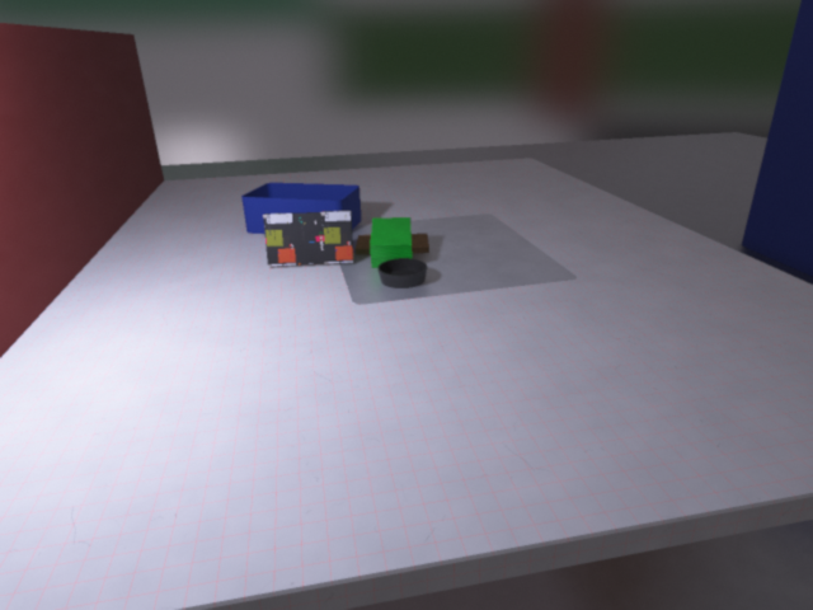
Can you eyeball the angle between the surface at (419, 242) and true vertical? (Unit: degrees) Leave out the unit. 89
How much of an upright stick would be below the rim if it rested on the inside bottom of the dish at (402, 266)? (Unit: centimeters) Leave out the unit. 1.8
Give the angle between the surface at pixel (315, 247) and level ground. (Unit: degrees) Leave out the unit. 77
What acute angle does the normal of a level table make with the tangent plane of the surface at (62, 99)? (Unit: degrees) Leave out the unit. 0
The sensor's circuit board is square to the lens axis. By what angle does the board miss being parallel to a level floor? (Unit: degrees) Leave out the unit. 65
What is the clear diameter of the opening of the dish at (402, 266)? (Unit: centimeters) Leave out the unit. 7.0
